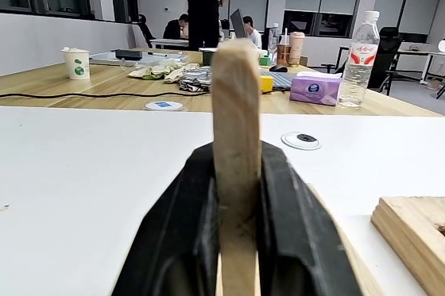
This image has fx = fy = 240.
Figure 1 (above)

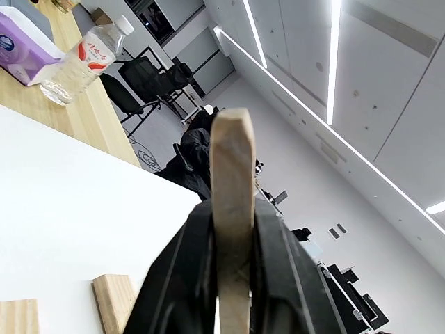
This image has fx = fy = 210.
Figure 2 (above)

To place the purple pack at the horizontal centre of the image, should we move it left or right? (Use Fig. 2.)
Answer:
right
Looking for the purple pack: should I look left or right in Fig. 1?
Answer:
right
